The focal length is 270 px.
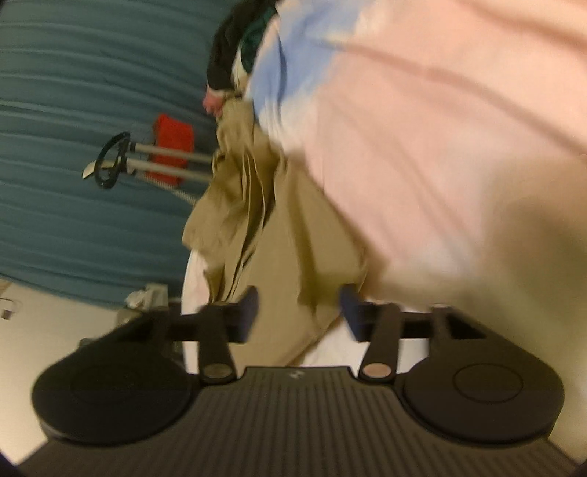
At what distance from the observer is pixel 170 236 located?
1.63 meters

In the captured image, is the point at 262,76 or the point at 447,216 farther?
the point at 262,76

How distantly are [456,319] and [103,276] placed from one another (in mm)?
2097

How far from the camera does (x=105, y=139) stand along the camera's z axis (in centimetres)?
117.3

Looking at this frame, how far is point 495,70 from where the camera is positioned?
0.10m

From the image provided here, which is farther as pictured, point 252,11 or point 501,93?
point 252,11

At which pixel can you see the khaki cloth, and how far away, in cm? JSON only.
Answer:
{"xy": [279, 239], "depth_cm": 26.3}

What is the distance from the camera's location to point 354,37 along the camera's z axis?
21.2cm

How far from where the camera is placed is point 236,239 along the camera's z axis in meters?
0.32

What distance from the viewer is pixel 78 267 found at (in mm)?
1460

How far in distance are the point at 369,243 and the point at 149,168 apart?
3.327 feet

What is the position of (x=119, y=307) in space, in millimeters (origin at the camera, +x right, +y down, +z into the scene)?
(-1393, 622, 1729)

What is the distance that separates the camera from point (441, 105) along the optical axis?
0.451 feet

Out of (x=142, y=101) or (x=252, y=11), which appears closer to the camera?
(x=252, y=11)

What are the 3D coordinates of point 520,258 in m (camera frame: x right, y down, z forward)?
(0.099, 0.014, 0.091)

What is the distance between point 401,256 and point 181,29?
1.54 metres

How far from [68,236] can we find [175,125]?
1.16 meters

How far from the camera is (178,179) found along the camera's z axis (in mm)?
1129
